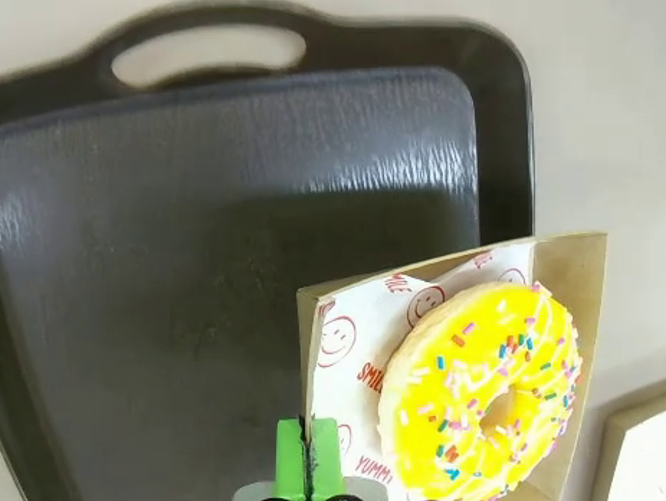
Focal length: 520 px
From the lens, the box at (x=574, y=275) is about twenty centimetres away.
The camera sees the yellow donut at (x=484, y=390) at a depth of seventeen centimetres.
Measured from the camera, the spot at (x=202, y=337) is twenty-six centimetres away.
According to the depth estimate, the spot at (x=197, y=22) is twenty centimetres from the camera.
